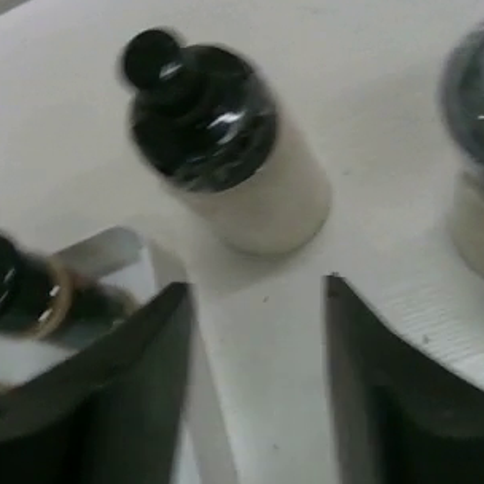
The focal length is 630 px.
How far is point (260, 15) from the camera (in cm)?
39.0
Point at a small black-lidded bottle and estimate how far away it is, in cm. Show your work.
Location: (0, 287)
Endpoints: (15, 335), (52, 257)
Size in the image = √((52 - 15)² + (335 - 257)²) = 86 px
Actual size ≈ 3.5 cm
Depth = focal length × actual size / size in the image = 630 × 3.5 / 86 = 25.6 cm
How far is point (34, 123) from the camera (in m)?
0.412
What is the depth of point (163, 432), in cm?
10.9
